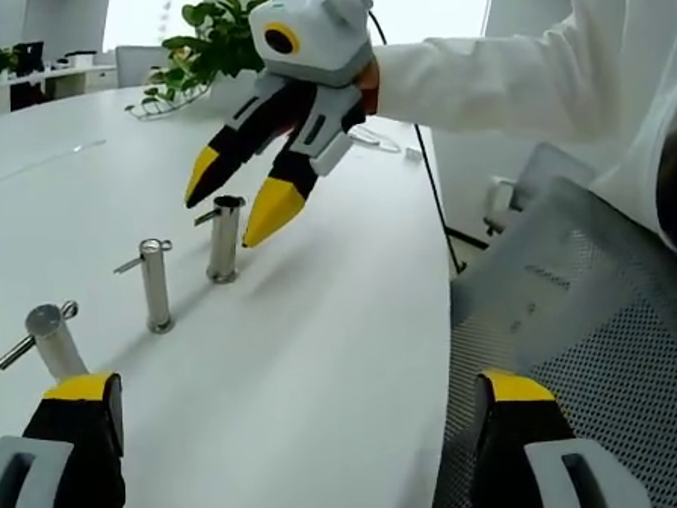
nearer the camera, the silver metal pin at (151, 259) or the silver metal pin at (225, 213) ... the silver metal pin at (151, 259)
